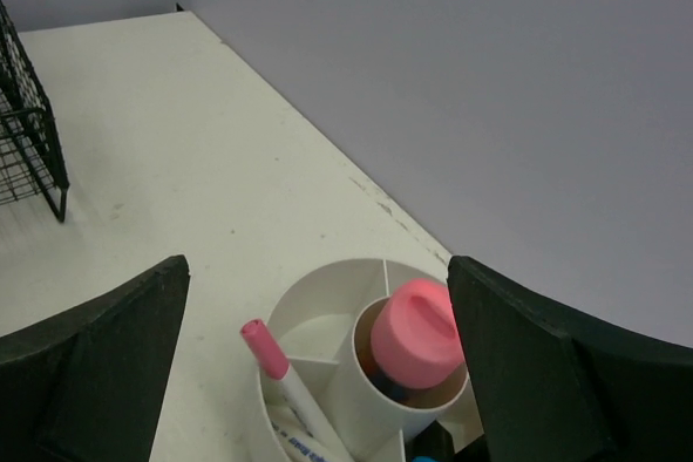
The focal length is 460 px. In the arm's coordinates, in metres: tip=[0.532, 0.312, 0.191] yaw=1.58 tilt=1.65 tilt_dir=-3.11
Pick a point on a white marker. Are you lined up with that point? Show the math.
White marker: at (298, 409)
Going straight down, the gripper lands at: (263, 408)
Offset right in the picture ≈ 0.018 m
Offset up in the picture ≈ 0.003 m
Picture right, in the arm's axes = (cos(yaw), sin(yaw)) = (cos(1.58), sin(1.58)) = (-0.009, 1.000)
Picture up, in the arm's axes = (-sin(yaw), cos(yaw)) = (-1.000, -0.009)
Move = offset right * picture right + offset up * picture up = 0.018 * (-0.009, 1.000) + 0.003 * (-1.000, -0.009) = (-0.003, 0.018) m
Goal = tip + move = (0.532, 0.312) + (-0.003, 0.018) = (0.529, 0.330) m
Distance to move = sqrt((-0.003)^2 + 0.018^2) = 0.018 m
Lined up (within 0.02 m)? 0.018 < 0.02, so yes
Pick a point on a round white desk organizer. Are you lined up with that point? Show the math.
Round white desk organizer: at (320, 290)
Going straight down, the gripper lands at: (263, 408)
Offset right in the picture ≈ 0.030 m
Offset up in the picture ≈ 0.078 m
Picture right, in the arm's axes = (cos(yaw), sin(yaw)) = (cos(1.58), sin(1.58)) = (-0.009, 1.000)
Picture up, in the arm's axes = (-sin(yaw), cos(yaw)) = (-1.000, -0.009)
Move = offset right * picture right + offset up * picture up = 0.030 * (-0.009, 1.000) + 0.078 * (-1.000, -0.009) = (-0.078, 0.029) m
Goal = tip + move = (0.532, 0.312) + (-0.078, 0.029) = (0.454, 0.341) m
Distance to move = sqrt((-0.078)^2 + 0.029^2) = 0.083 m
Lined up (within 0.02 m)? 0.083 >= 0.02, so no
